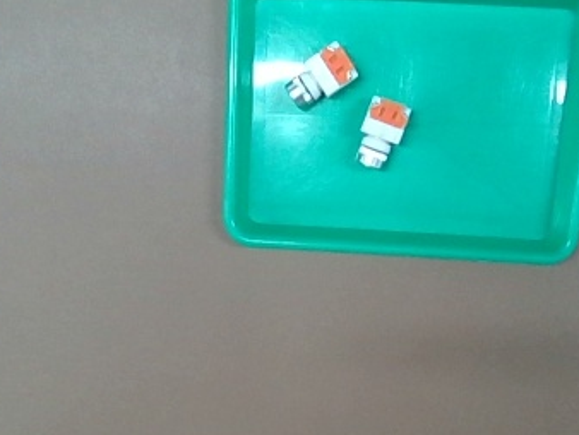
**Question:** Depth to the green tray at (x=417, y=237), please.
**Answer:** 0.651 meters

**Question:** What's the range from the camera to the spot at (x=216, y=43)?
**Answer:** 0.652 meters

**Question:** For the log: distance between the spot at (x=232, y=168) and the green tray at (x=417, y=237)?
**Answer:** 0.191 meters

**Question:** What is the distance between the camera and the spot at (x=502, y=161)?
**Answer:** 0.641 meters

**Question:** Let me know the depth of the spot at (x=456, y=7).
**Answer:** 0.629 meters

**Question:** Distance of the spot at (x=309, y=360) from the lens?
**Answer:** 0.679 meters

